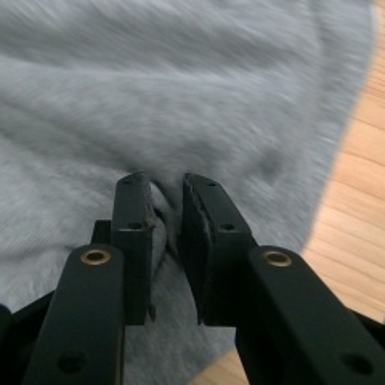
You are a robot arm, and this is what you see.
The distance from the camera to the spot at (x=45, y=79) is 0.097 m.
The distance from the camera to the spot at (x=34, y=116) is 0.094 m.
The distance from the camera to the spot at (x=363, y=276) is 0.134 m.
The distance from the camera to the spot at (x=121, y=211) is 0.078 m.
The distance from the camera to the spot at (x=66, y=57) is 0.106 m.
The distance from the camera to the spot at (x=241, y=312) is 0.077 m.
